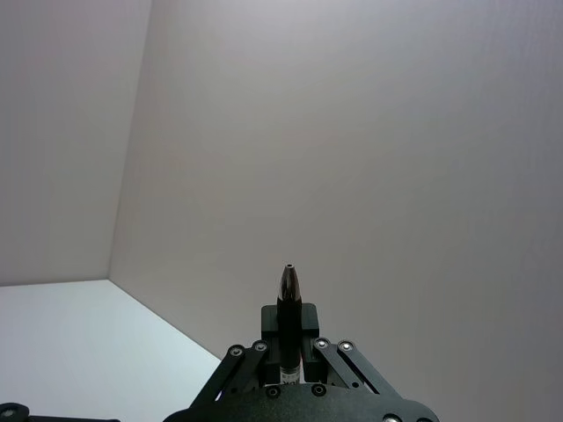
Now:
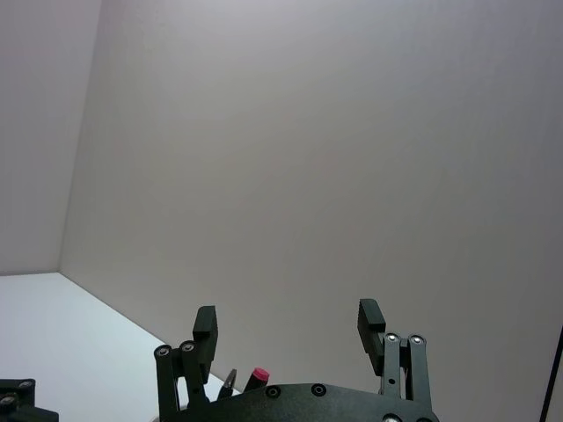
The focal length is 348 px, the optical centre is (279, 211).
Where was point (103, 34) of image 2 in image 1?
[150, 47]
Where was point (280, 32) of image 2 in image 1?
[331, 37]
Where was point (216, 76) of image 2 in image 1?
[264, 84]
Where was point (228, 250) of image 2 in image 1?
[278, 261]
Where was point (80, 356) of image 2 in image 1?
[132, 366]
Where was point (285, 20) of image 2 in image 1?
[337, 24]
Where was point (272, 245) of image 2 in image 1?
[325, 258]
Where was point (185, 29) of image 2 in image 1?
[231, 38]
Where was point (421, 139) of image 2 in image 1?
[495, 145]
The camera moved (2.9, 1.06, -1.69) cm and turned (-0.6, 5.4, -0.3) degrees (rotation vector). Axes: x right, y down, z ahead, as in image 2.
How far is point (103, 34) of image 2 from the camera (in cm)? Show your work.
Match in image 1: (150, 47)
Lens distortion: small
Corrected for the turn = (150, 47) rotated by (0.6, -5.4, 0.3) degrees = (111, 35)
Disparity in x = 111 - 103 = 8 px, too small to triangulate
Depth ≈ 81.3 cm
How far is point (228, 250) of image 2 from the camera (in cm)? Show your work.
Match in image 1: (278, 261)
Lens distortion: small
Corrected for the turn = (278, 261) rotated by (0.6, -5.4, 0.3) degrees = (245, 257)
Disparity in x = 245 - 228 = 17 px
Pixels from centre = 245 - 279 = -34 px
Depth = (focal length × move right - pixels from centre × move ahead) / disparity = (348 × 2.9 - (-34) × (-1.69)) / 17 = (1009.2 - 57.46) / 17 = 951.74 / 17 = 56.0 cm
